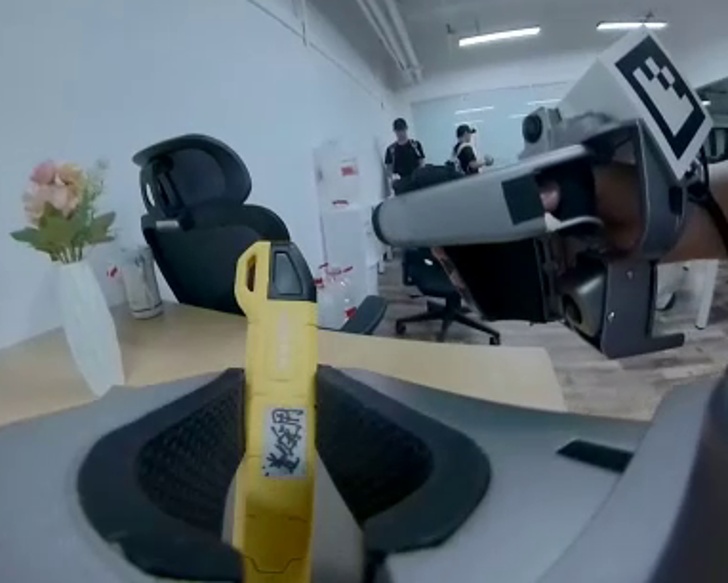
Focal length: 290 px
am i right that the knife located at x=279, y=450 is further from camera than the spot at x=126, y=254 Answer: No
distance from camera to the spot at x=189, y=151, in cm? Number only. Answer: 45.4
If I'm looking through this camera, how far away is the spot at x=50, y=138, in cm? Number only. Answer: 37.4
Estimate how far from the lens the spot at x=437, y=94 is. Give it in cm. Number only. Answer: 451.4
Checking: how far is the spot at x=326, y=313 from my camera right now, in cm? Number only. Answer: 158.6
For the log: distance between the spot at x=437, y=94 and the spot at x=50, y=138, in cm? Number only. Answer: 561.5
